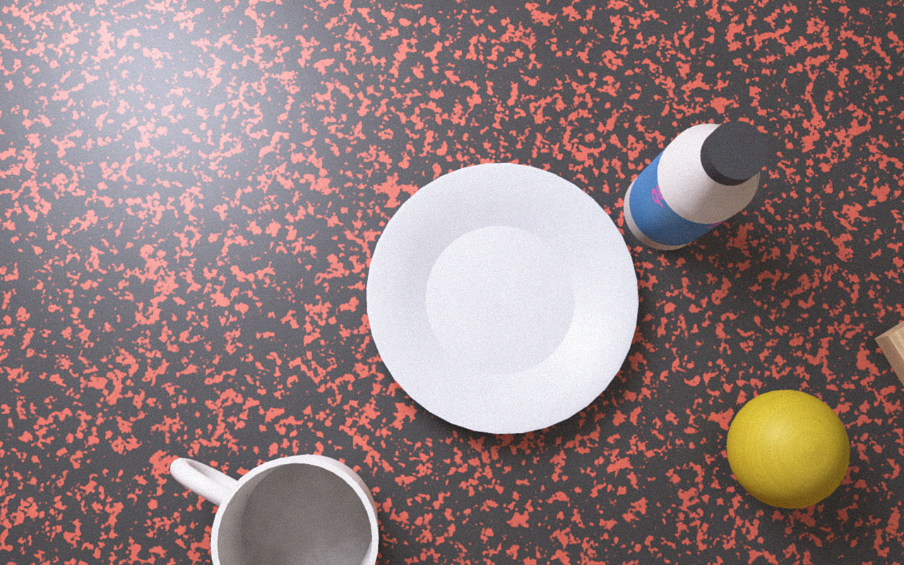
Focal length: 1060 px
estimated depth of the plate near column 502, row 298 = 25.0 inches
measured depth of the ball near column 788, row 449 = 22.6 inches
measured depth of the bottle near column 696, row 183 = 21.5 inches
